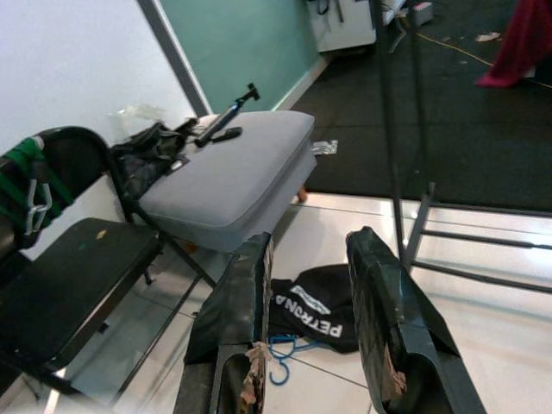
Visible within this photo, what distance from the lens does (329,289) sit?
3.077 ft

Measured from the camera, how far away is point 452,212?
1.007 metres

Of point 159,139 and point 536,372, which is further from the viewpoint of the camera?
point 159,139

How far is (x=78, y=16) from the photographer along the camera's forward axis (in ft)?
3.250

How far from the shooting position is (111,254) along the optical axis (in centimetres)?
86.9

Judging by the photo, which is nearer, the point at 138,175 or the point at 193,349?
the point at 193,349

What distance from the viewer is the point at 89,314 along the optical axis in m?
0.751

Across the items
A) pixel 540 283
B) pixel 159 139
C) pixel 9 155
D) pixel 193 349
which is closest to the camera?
pixel 193 349

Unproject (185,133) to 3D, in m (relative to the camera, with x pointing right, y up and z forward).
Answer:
(-0.318, 0.231, 1.206)

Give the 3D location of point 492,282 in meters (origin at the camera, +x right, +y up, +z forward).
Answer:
(0.481, -0.185, 0.764)

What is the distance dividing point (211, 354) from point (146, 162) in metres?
1.086

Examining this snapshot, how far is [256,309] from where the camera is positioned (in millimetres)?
71

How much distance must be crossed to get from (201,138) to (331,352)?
750mm

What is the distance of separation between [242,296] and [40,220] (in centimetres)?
75.4

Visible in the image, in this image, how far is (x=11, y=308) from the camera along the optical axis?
83.6 centimetres

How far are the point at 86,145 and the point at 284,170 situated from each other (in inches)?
19.89

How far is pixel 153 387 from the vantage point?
955mm

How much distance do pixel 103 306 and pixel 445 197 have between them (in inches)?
38.26

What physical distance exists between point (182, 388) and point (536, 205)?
3.650ft

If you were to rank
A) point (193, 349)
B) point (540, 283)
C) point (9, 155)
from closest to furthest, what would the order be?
point (193, 349) < point (9, 155) < point (540, 283)

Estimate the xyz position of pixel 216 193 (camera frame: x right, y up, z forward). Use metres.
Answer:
(-0.162, 0.016, 0.931)

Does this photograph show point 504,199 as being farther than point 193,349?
Yes

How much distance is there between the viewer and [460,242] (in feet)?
3.091
